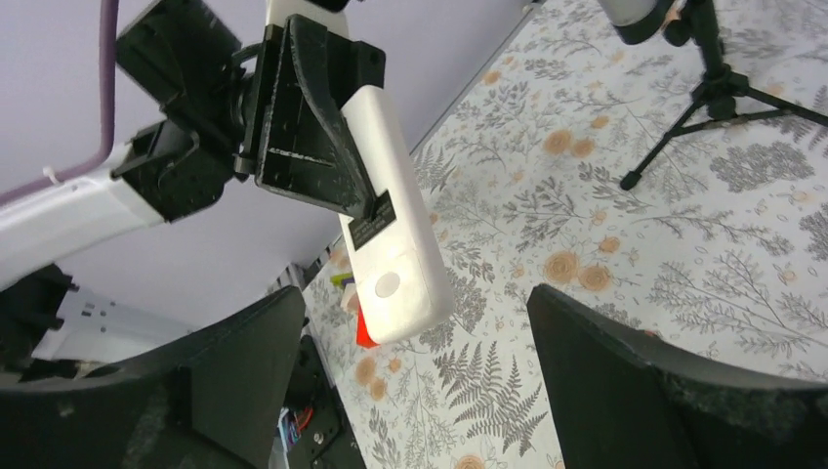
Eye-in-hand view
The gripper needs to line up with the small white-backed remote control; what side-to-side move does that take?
Left by 0.6 centimeters
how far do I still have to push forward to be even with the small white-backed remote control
2.8 centimeters
